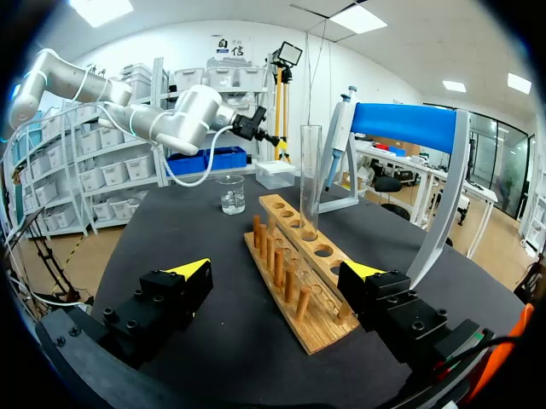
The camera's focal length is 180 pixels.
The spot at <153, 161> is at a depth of 1.7 m.
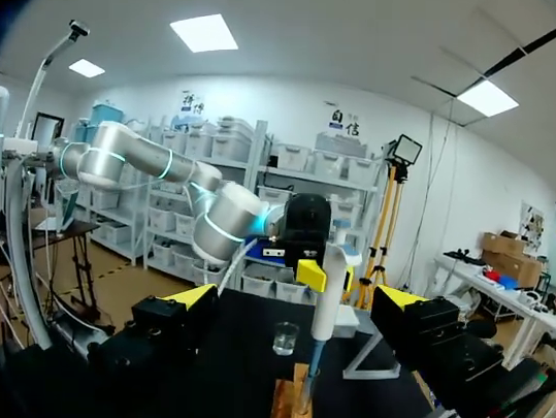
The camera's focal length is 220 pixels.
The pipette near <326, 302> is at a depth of 0.2 m.
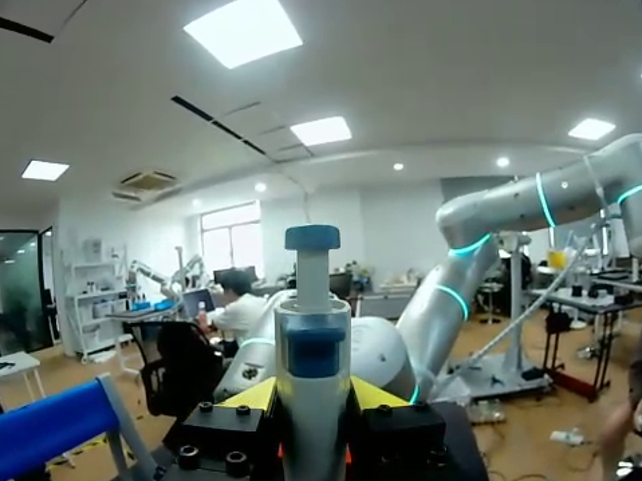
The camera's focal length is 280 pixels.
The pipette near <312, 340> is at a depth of 0.1 m.
